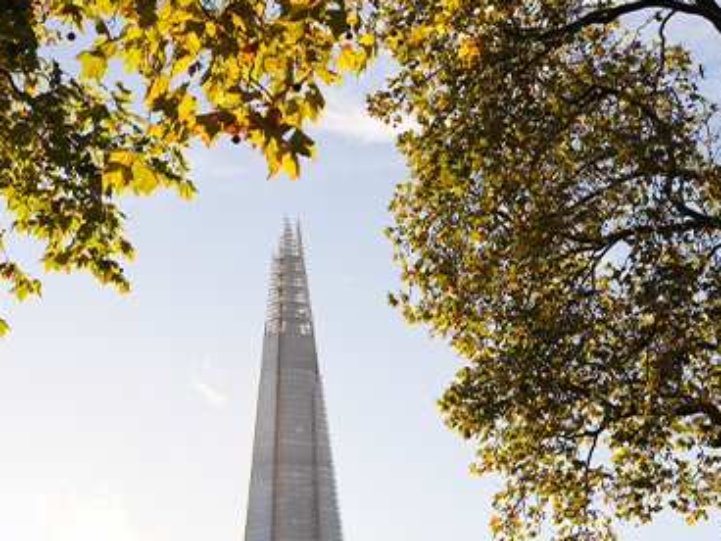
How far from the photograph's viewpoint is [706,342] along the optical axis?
14.9 m

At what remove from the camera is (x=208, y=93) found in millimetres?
7330

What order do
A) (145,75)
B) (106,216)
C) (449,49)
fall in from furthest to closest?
(449,49), (106,216), (145,75)

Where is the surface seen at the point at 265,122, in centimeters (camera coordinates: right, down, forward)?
(-53, -81, 684)

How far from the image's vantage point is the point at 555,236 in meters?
14.1

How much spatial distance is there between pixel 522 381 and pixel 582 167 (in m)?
2.48

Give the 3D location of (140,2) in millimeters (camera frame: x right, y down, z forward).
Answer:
(-1287, -1558, 7241)

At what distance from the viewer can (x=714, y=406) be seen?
47.7 feet

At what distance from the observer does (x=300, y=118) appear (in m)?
6.95

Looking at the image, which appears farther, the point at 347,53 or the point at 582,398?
the point at 582,398

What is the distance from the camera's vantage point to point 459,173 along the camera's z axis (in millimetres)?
14136

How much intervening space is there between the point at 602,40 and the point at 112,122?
6.09 m

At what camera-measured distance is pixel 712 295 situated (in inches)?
542

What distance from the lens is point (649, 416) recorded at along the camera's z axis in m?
14.3

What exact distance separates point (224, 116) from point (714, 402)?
403 inches

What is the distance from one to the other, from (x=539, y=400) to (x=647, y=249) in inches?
82.1

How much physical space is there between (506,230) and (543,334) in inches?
50.2

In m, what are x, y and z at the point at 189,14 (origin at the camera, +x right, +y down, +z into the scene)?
(-1.03, -1.53, 7.46)

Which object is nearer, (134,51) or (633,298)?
(134,51)

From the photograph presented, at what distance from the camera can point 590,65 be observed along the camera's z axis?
1433 cm

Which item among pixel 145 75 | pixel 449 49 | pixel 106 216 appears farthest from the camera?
pixel 449 49

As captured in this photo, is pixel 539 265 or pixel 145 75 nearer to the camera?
pixel 145 75

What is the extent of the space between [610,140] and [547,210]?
101 cm
